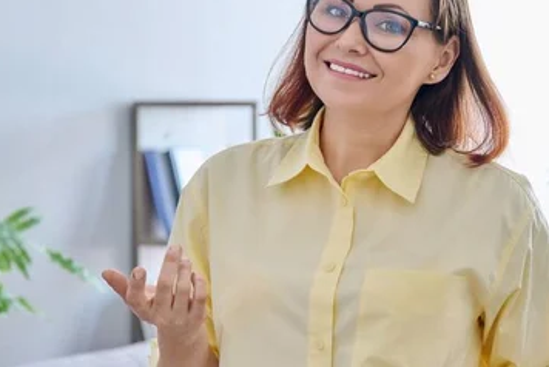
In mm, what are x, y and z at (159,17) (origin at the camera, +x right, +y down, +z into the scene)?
(-236, -341, 2773)

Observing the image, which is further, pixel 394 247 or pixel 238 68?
pixel 238 68

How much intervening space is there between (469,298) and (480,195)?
10cm

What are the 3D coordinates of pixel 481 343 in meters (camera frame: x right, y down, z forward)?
(0.21, 0.16, 1.35)

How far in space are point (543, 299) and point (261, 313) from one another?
0.29m

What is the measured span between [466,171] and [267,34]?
171 centimetres

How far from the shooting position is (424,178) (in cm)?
133

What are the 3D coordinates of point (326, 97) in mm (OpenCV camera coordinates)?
(49, -82, 1277)

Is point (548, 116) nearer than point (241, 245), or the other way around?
point (241, 245)

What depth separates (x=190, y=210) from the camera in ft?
4.51

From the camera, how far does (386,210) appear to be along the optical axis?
1.31 meters

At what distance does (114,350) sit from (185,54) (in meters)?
0.73

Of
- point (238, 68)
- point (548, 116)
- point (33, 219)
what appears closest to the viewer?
point (33, 219)

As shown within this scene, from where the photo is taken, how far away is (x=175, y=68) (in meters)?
2.81

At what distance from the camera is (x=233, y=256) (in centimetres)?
133

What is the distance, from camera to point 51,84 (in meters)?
2.58

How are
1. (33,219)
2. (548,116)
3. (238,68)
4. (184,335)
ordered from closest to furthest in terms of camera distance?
(184,335)
(33,219)
(238,68)
(548,116)

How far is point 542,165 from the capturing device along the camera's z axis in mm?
3960

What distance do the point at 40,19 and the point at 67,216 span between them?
38 centimetres

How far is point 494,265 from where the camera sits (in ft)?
4.26

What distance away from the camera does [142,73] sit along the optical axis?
274 cm

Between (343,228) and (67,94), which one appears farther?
(67,94)

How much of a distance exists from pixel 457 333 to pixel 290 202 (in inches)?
8.3
